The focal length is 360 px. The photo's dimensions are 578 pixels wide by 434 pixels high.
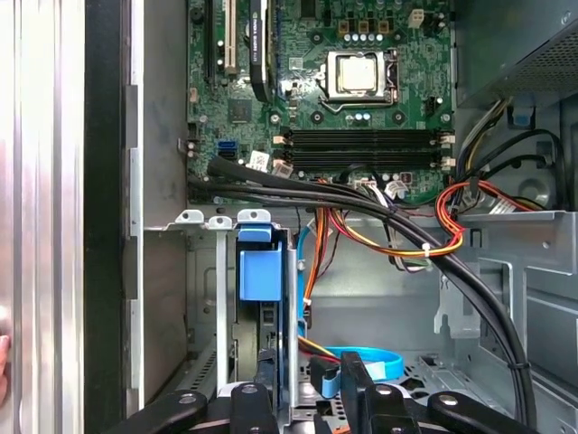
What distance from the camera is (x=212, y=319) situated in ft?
1.116

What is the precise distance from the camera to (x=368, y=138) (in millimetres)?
323

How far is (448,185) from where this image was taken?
323 mm

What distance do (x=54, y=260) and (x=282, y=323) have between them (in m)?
0.272

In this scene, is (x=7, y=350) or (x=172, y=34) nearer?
(x=172, y=34)

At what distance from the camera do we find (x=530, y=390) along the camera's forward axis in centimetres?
20.3

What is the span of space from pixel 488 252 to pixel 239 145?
8.96 inches

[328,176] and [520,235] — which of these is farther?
[328,176]

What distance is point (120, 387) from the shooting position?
17.2cm

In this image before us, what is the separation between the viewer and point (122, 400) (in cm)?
17.3

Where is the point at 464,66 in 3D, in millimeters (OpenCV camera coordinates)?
(160, -142, 324)

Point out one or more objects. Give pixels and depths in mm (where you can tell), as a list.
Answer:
- green motherboard [307,100]: 330 mm
- smooth blue plastic rail [257,272]: 187 mm
- grey sheet-metal drive cage [532,272]

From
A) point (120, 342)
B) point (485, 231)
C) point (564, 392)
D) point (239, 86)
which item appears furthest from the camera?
point (239, 86)

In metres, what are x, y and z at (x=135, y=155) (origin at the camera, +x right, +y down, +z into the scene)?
(-0.078, -0.033, 0.179)

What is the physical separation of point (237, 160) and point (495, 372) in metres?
0.273

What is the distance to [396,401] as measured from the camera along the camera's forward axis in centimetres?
10.3

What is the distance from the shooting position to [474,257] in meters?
0.292

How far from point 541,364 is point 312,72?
30.8cm
